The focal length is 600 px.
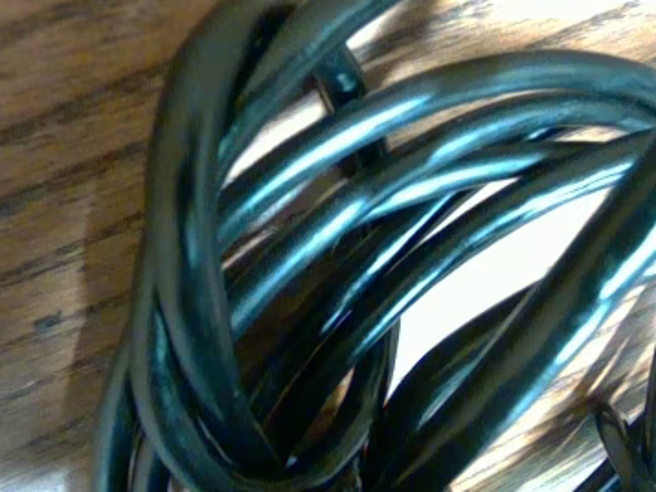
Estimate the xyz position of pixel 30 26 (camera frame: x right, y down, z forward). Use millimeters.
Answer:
(-25, -18, 52)

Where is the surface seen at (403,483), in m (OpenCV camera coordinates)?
(0.008, 0.026, 0.065)

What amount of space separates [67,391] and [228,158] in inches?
1.39

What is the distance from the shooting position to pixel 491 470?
11.9cm

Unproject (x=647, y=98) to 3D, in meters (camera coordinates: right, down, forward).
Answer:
(0.040, -0.019, 0.072)

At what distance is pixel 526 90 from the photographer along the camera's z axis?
67 mm

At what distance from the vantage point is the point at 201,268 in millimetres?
54

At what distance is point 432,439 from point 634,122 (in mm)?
47

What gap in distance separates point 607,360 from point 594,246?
0.264ft

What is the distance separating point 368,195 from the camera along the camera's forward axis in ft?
0.213

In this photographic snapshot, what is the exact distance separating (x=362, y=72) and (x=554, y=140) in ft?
0.087

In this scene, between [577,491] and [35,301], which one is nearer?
[35,301]

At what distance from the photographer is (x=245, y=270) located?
65mm

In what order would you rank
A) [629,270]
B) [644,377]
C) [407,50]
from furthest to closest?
1. [644,377]
2. [407,50]
3. [629,270]

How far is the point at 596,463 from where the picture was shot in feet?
0.443

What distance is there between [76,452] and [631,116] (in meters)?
0.081

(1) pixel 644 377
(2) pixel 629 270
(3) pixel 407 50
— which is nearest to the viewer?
(2) pixel 629 270

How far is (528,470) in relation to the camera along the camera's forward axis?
12.5cm

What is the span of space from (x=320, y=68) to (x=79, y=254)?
1.23 inches

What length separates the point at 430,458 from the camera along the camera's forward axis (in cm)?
6.2

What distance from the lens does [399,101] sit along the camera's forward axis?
0.062m

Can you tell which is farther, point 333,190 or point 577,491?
point 577,491

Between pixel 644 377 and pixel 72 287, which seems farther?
pixel 644 377
